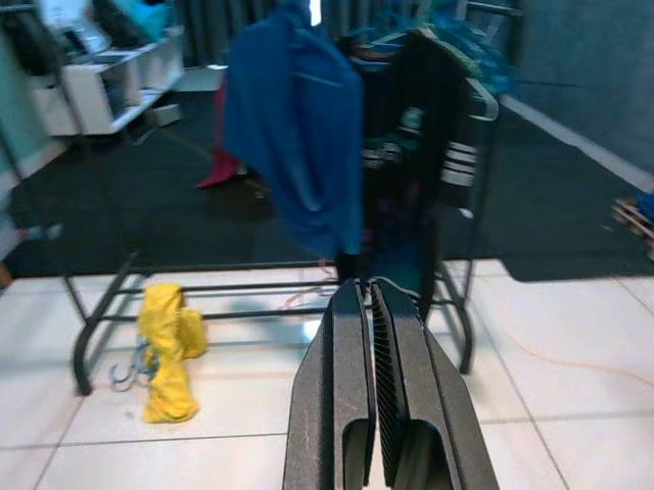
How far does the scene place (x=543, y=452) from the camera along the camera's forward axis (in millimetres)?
945

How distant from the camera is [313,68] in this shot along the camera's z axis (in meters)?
0.75

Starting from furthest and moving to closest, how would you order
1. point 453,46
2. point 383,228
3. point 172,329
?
point 172,329 > point 383,228 > point 453,46

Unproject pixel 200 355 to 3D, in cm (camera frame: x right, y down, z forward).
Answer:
(-35.9, 31.7, 115.2)

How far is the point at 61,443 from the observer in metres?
0.94

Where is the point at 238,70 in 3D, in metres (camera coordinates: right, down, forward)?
(-0.180, -0.336, 0.817)

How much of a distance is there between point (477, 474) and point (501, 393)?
114.2 cm

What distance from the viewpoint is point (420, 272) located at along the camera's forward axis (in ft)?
3.14

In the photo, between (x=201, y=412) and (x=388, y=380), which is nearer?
(x=388, y=380)

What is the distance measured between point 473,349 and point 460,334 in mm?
135

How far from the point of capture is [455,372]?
0.08 metres

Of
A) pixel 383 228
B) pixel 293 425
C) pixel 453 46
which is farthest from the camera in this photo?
pixel 383 228

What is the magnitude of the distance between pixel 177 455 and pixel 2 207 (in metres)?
0.95

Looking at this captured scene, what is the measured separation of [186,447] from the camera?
0.94 meters

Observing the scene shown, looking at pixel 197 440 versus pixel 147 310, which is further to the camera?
pixel 147 310

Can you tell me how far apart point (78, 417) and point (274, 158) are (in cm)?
78.2

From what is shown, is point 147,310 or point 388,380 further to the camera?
point 147,310

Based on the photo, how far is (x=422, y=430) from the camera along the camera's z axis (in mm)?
70

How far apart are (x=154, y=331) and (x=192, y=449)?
307mm

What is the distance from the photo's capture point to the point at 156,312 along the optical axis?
3.589 ft

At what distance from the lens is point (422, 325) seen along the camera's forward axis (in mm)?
87

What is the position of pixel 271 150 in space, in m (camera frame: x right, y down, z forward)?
(-0.120, -0.185, 0.846)

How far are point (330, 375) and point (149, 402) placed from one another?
43.16 inches
